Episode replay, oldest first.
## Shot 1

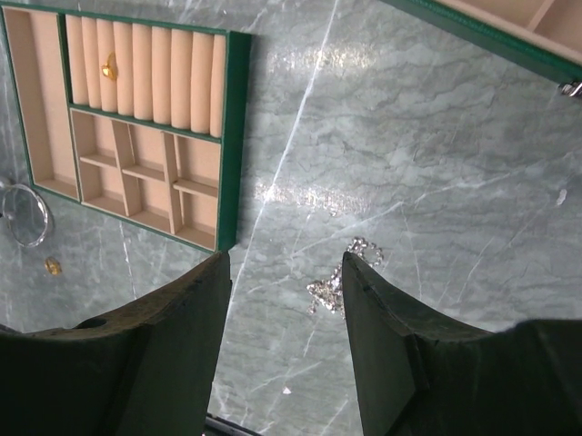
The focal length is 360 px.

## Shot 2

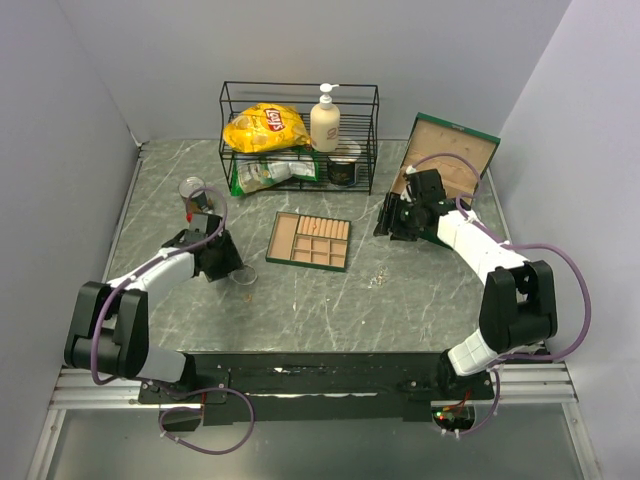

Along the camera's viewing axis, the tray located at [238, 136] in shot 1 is 24.8 cm out.
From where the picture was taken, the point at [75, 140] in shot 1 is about 29.1 cm away.
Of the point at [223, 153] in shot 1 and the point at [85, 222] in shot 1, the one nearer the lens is the point at [223, 153] in shot 1.
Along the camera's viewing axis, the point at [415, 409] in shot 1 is 6.2 cm out.
